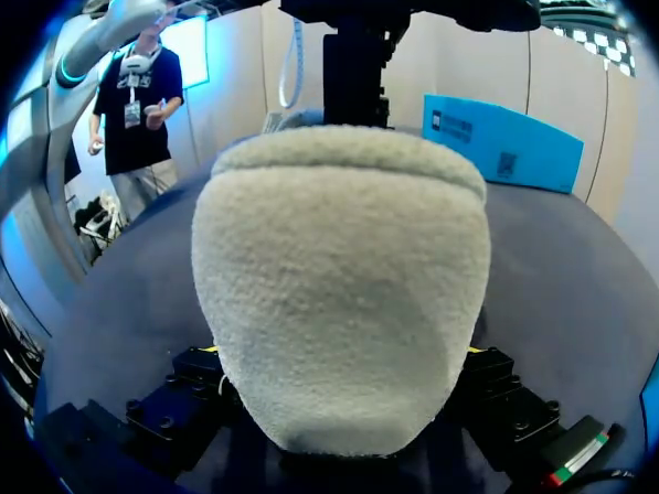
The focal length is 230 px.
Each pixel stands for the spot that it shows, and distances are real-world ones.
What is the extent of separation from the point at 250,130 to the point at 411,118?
1.32m

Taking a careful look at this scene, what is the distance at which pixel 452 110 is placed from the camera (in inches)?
15.78

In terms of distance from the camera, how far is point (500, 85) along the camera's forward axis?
1.08m

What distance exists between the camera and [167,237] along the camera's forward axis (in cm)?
25.0

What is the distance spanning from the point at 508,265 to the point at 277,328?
21.7cm

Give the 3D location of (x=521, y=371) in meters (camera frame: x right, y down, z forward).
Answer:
(0.121, 0.079, 0.093)

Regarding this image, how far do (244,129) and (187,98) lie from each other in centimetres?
63.2

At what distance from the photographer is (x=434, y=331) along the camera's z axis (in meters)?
0.04

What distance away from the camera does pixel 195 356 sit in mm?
67

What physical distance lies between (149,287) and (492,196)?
45.4cm

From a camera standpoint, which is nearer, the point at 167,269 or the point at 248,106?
the point at 167,269

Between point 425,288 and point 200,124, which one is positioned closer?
point 425,288

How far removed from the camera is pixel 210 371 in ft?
0.20

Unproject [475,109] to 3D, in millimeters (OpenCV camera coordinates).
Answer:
(266, -262, 315)

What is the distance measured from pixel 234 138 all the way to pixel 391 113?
1307 millimetres

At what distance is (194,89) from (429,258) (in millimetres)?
2191

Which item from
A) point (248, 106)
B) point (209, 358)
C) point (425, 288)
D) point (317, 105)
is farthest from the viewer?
point (248, 106)

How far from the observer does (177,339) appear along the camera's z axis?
0.14 meters

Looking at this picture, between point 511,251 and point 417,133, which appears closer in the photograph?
point 511,251

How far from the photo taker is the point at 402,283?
41 millimetres

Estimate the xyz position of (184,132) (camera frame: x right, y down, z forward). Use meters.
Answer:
(-1.267, -0.991, 1.554)

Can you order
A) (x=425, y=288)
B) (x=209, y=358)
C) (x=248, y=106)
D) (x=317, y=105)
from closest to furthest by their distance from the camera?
(x=425, y=288) < (x=209, y=358) < (x=317, y=105) < (x=248, y=106)

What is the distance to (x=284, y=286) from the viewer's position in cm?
4.2
